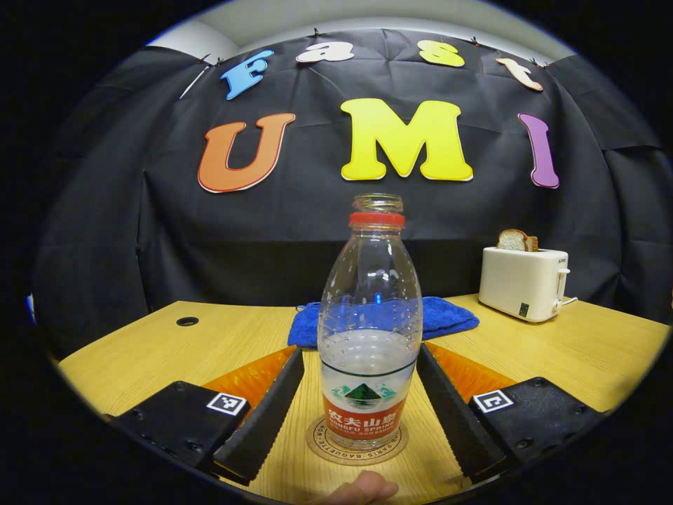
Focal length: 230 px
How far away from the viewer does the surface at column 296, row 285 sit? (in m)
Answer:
0.508 m
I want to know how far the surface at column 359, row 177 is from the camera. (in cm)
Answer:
48.0 cm
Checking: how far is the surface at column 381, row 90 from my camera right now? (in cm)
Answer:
46.3 cm
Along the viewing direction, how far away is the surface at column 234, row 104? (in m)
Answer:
0.522 m
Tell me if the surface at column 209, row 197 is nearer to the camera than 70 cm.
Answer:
yep
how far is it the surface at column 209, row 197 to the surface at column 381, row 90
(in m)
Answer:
0.578 m
